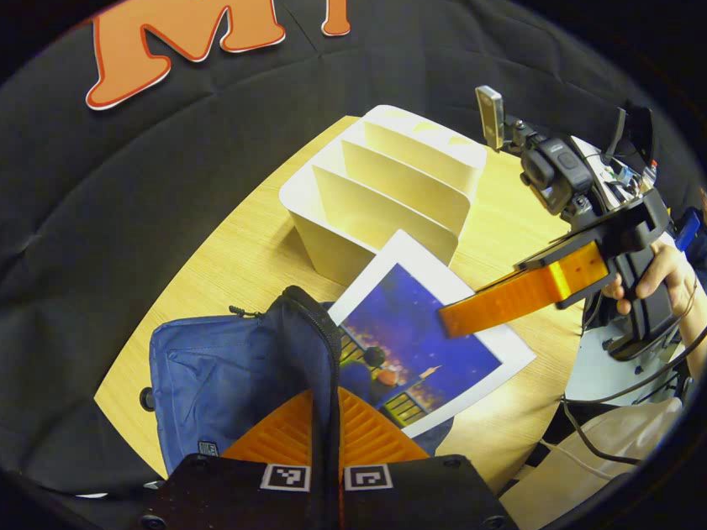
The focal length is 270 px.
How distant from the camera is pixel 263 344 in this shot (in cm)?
32.4

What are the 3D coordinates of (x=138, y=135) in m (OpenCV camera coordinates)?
(-0.288, -0.218, 0.244)

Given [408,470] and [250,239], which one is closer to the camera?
[408,470]

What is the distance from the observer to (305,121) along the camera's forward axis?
2.045ft

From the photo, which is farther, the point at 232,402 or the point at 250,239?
the point at 250,239

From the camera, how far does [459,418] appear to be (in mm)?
333

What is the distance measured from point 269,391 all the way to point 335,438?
253 mm

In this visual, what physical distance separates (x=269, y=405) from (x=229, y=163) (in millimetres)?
503

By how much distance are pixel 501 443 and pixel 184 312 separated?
646 mm

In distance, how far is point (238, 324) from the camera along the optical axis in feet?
1.08

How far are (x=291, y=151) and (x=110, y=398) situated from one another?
2.728ft

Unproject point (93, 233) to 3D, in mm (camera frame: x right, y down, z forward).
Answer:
(-368, -64, 250)

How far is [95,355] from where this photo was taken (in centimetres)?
31.4

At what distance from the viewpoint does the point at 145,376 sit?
1.208ft

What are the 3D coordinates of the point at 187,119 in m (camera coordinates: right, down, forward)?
(-0.250, -0.274, 0.311)

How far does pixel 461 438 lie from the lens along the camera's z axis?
0.31 m

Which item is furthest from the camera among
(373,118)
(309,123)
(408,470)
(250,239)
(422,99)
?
(422,99)

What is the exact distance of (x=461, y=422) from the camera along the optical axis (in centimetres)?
32.8

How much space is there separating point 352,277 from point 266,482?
1.214 ft

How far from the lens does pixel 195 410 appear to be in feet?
0.86

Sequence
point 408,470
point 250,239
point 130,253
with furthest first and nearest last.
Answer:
1. point 250,239
2. point 130,253
3. point 408,470

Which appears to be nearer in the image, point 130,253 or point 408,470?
point 408,470

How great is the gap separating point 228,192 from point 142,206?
22.1 centimetres
